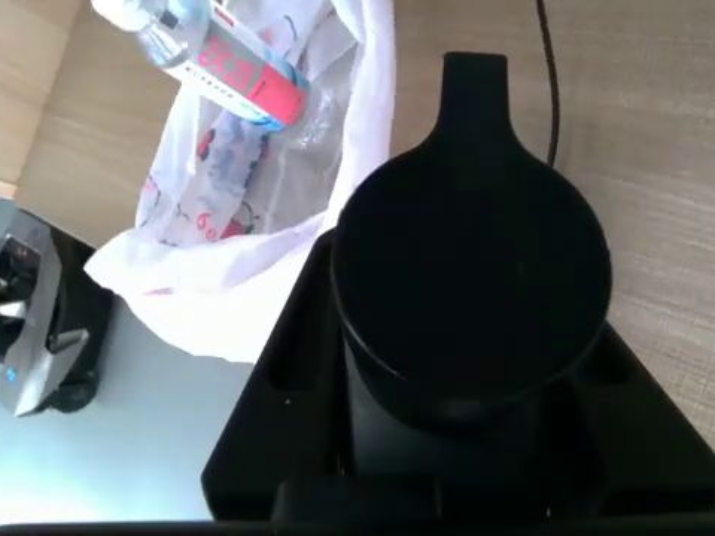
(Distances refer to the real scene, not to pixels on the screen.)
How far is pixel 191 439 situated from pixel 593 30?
4.161ft

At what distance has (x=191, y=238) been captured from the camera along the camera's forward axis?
448 mm

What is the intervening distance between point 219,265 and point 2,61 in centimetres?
48.2

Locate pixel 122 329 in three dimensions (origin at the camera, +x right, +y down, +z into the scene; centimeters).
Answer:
(-70.2, 18.3, 146.0)

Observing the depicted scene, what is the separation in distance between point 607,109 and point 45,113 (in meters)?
0.71

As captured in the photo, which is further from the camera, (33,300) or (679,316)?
(33,300)

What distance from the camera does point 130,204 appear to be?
57.2cm

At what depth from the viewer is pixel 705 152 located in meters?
0.28

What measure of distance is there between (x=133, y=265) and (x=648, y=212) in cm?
37.0

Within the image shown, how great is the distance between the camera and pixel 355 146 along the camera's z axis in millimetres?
322

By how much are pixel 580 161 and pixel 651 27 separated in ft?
0.33

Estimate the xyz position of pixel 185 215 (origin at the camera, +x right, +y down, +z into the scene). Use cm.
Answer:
(-15.9, -5.0, 44.9)

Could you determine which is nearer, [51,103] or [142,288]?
[142,288]

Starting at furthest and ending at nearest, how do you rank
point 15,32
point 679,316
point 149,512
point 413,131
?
1. point 149,512
2. point 15,32
3. point 413,131
4. point 679,316

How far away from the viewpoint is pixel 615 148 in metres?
0.31

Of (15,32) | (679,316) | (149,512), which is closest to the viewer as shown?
(679,316)

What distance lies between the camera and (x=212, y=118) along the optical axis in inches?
17.38

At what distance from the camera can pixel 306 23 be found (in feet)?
1.44

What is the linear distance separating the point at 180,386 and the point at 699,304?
126.2 cm

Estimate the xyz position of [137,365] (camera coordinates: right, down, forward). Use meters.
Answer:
(-0.634, 0.279, 1.407)

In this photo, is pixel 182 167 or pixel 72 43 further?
pixel 72 43

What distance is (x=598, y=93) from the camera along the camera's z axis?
0.32 meters

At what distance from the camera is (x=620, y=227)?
1.002 feet
